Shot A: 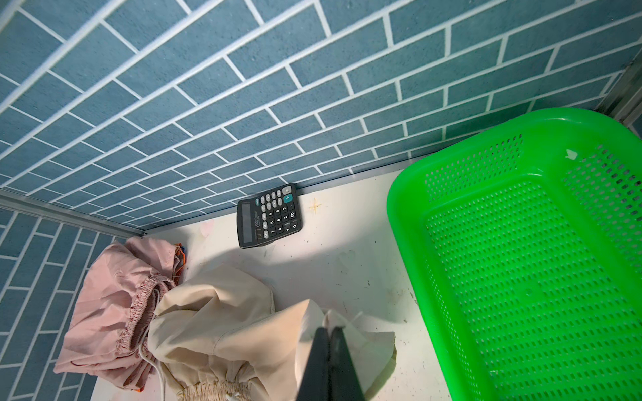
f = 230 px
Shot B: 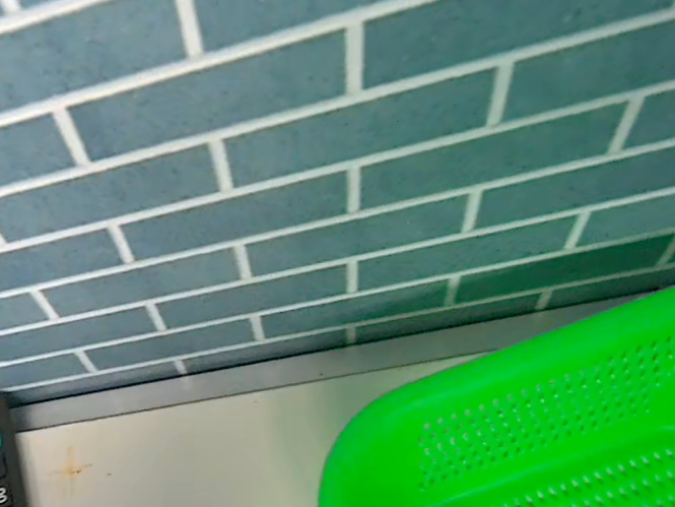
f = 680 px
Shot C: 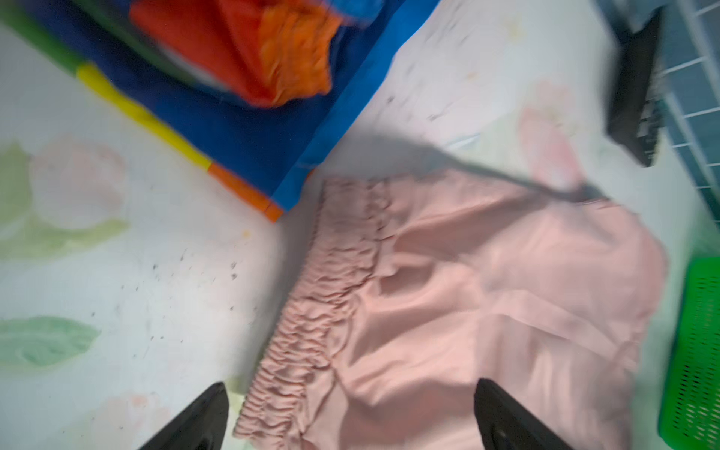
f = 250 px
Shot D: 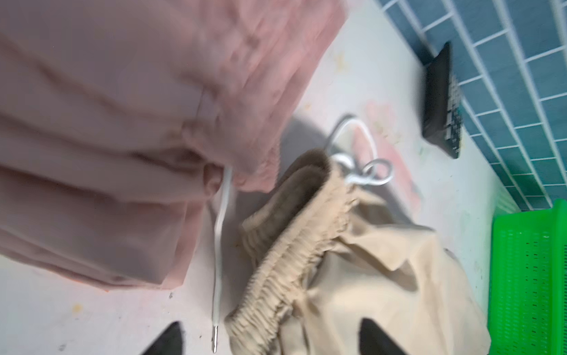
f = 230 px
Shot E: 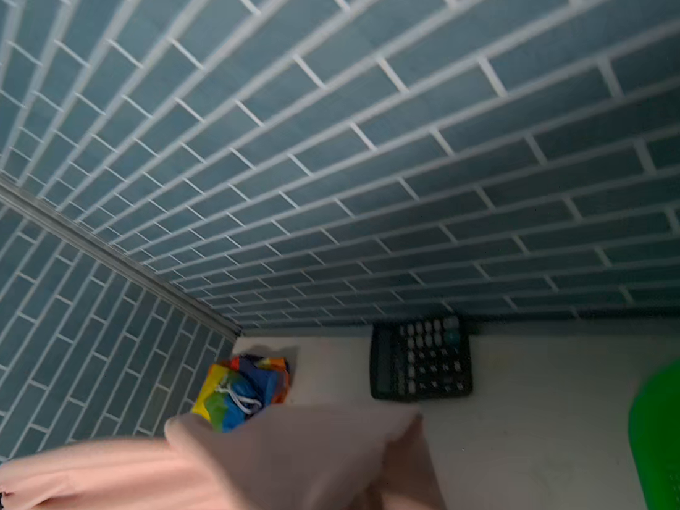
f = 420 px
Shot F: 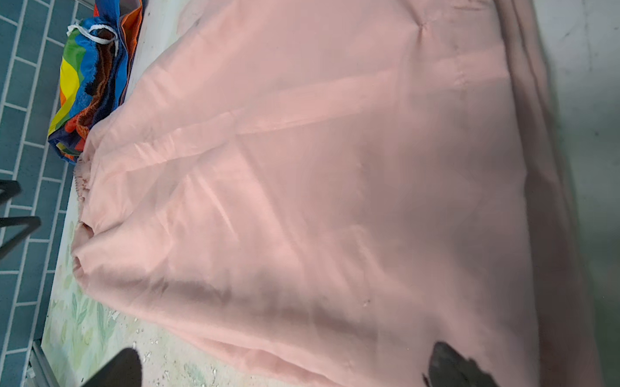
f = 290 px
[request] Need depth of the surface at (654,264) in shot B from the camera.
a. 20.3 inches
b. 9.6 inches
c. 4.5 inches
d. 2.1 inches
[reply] a
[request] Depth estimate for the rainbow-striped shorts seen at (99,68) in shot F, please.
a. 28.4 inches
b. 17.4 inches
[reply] b
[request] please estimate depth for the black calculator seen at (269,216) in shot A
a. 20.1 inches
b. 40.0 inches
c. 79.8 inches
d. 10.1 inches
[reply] a
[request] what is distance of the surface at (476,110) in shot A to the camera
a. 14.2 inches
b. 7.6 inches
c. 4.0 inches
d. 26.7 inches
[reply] a
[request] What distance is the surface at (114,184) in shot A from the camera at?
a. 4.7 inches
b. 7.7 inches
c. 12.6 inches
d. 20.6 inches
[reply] d
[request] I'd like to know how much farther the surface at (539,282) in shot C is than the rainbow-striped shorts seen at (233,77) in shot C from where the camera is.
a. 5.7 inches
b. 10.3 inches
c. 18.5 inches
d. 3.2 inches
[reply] a
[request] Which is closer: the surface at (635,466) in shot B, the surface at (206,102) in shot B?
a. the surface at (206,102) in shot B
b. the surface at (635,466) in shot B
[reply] a
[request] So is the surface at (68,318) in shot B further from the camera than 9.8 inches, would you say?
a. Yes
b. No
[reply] a
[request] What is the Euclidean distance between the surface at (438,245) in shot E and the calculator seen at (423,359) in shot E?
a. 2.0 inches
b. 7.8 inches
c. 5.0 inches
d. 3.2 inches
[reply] b
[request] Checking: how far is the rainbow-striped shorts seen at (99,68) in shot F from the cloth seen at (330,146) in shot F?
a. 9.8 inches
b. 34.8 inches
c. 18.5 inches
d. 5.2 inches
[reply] c
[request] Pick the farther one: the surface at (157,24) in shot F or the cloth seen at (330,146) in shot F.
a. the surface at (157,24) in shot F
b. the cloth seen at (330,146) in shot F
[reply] a
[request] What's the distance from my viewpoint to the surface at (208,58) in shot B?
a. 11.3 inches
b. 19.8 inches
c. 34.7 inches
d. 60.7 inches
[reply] a
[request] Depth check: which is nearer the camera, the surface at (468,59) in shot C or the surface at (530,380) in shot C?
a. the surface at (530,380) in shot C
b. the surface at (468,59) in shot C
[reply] b
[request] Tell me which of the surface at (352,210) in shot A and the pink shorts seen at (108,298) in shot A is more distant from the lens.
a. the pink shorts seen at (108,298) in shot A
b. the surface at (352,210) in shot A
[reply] a
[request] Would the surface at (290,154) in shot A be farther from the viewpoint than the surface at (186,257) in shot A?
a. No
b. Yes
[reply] a
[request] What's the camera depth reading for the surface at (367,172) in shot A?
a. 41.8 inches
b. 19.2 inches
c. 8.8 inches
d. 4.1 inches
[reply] b
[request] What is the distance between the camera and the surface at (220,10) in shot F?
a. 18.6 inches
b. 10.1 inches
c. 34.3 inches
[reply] b
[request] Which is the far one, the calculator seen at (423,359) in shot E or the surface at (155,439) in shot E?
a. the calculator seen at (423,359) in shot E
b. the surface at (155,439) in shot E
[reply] a
